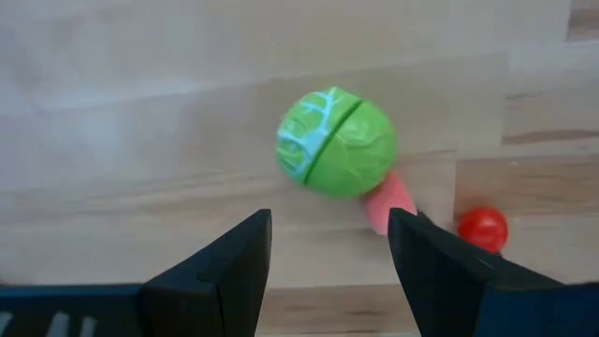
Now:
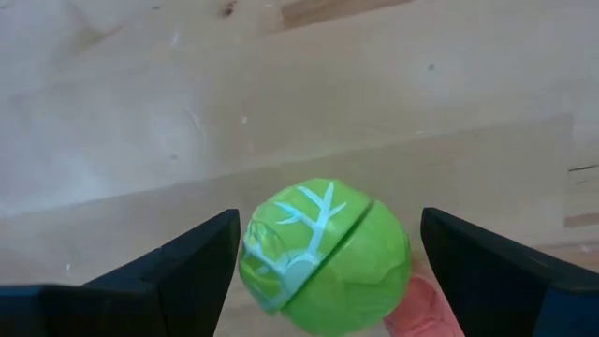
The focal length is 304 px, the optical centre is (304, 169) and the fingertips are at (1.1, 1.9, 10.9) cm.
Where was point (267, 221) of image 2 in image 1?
[293, 115]
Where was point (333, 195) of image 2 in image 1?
[334, 92]
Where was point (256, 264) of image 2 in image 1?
[287, 145]
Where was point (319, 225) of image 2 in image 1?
[326, 109]
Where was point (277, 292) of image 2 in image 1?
[302, 159]
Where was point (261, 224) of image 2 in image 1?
[289, 119]
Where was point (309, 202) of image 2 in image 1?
[319, 97]
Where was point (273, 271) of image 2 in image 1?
[299, 145]
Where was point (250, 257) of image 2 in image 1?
[283, 142]
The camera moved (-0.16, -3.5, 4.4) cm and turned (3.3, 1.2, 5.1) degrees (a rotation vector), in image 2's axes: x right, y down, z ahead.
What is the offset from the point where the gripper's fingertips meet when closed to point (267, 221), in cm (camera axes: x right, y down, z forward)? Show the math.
Match in image 1: (293, 115)
Lens distortion: small
With the camera's turn undone = (293, 115) rotated by (-3.3, -1.2, -5.1) degrees = (283, 134)
Parallax in y = 134 − 221 = -87 px
Pixels from centre = 134 − 169 = -35 px
Depth = (focal length × move down − pixels from centre × move ahead) / parallax = (304 × (-3.5) − (-35) × 4.4) / (-87) = (-1064 − (-154)) / (-87) = -910 / (-87) = 10.5 cm
Right of the camera = (x − centre x) × depth / focal length = (267 − 304) × 10.5 / 304 = -1.3 cm
Down from the camera = (y − centre y) × depth / focal length = (221 − 169) × 10.5 / 304 = 1.8 cm
From the fingertips = (right, down, depth) − fingertips = (-1.3, 1.8, 10.5) − (1.1, 1.9, 10.9) = (-2.4, -0.1, -0.4) cm
Between the fingers? maybe
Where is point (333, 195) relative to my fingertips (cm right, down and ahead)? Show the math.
Match in image 1: (334, 92)
Lens distortion: small
With the camera's turn undone = (334, 92) rotated by (-3.3, -1.2, -5.1) degrees = (321, 108)
Parallax in y = 108 − 195 = -87 px
Pixels from centre = 108 − 169 = -61 px
Depth = (focal length × move down − pixels from centre × move ahead) / parallax = (304 × (-3.5) − (-61) × 4.4) / (-87) = (-1064 − (-268.4)) / (-87) = -795.6 / (-87) = 9.1 cm
Right of the camera = (x − centre x) × depth / focal length = (333 − 304) × 9.1 / 304 = 0.9 cm
Down from the camera = (y − centre y) × depth / focal length = (195 − 169) × 9.1 / 304 = 0.8 cm
From the fingertips = (right, down, depth) − fingertips = (0.9, 0.8, 9.1) − (1.1, 1.9, 10.9) = (-0.2, -1.1, -1.8) cm
Between the fingers? maybe
